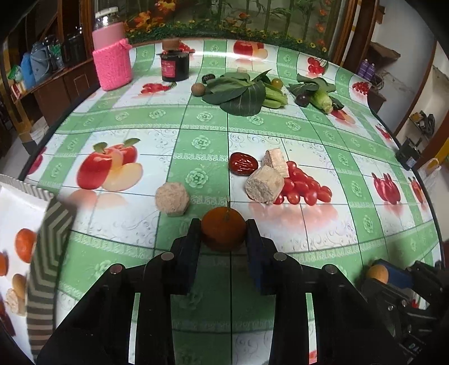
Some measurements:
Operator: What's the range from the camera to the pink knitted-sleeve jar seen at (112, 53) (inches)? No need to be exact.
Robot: Its depth is about 8 inches.
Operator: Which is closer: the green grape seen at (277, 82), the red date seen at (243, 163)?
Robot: Closer: the red date
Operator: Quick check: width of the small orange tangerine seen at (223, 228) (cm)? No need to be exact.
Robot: It measures about 3 centimetres.
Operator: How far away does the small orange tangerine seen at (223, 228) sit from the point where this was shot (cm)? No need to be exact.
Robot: Looks like 10 centimetres.
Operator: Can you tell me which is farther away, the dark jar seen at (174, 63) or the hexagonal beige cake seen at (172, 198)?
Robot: The dark jar is farther.
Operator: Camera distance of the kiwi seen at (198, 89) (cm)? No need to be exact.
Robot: The depth is 24 centimetres.
